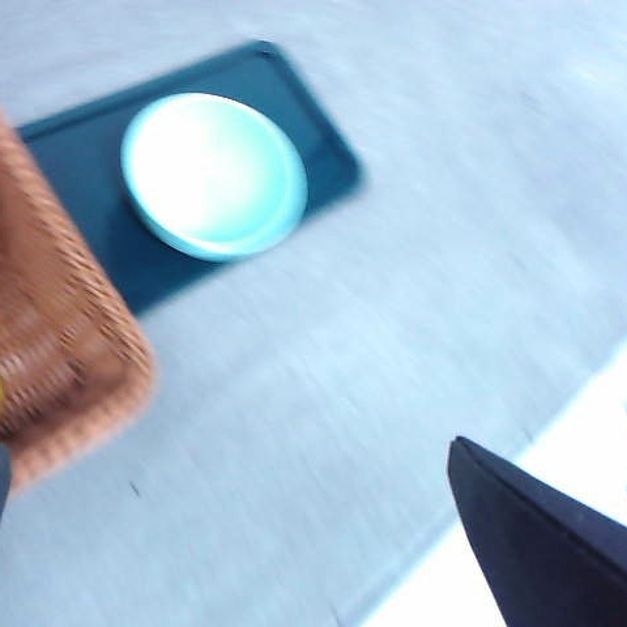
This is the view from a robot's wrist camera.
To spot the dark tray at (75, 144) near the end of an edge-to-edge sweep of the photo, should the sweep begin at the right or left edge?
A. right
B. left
A. right
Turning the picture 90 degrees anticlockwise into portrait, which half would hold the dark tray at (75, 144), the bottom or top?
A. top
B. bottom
B. bottom
